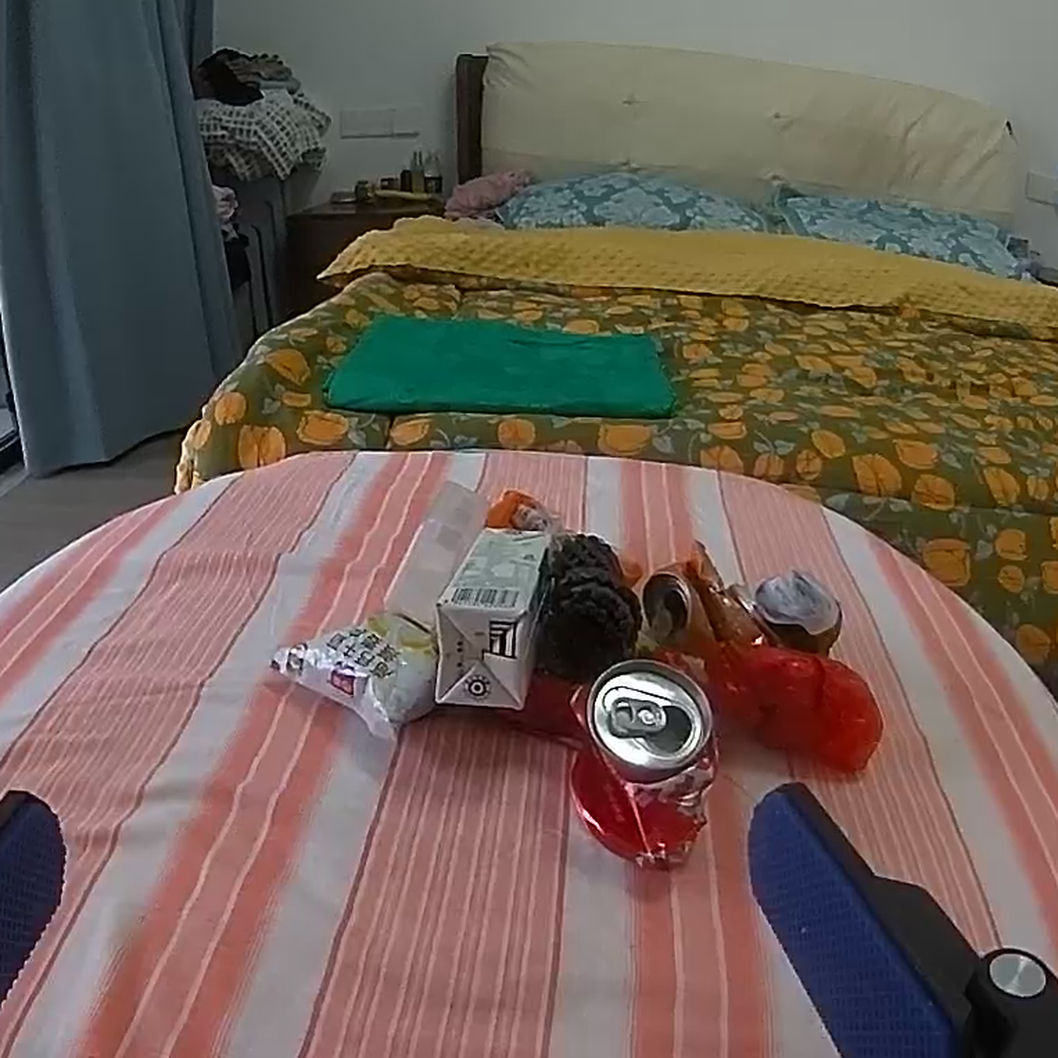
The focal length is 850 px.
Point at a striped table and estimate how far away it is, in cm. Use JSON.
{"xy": [273, 1029], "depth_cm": 26.8}
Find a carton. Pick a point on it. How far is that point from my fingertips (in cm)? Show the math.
Where the fingertips would meet: pixel (406, 791), depth ≈ 13.1 cm
Carton: pixel (488, 620), depth ≈ 35.5 cm
Forward = object depth − fingertip depth = 35.5 − 13.1 = 22.4 cm
Right of the fingertips ≈ 3.4 cm
Down from the fingertips ≈ -1.4 cm
Distance = √(forward² + right² + down²) = √(22.4² + 3.4² + (-1.4)²) = 22.7 cm
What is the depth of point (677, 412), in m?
0.785
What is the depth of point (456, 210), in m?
2.254
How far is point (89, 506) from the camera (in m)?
1.782
